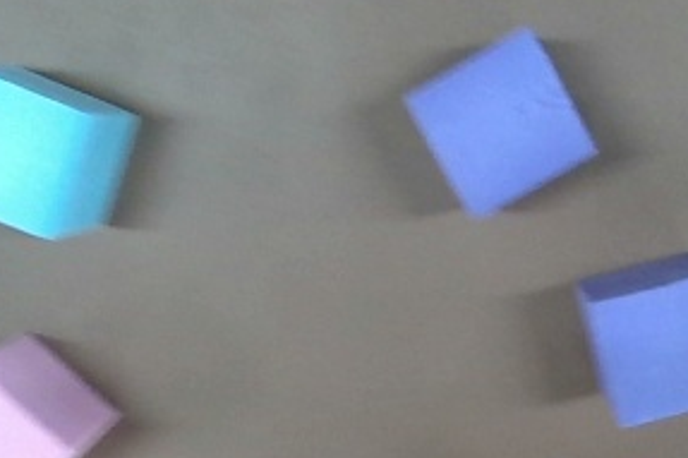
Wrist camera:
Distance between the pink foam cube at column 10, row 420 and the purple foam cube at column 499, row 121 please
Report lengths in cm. Straight line: 26.1cm.
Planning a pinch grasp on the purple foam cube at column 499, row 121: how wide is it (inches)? roughly 2.4in
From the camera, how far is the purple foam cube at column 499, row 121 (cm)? Somewhere near 39.3cm.
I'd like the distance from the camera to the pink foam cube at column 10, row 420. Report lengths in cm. Approximately 42.5cm.
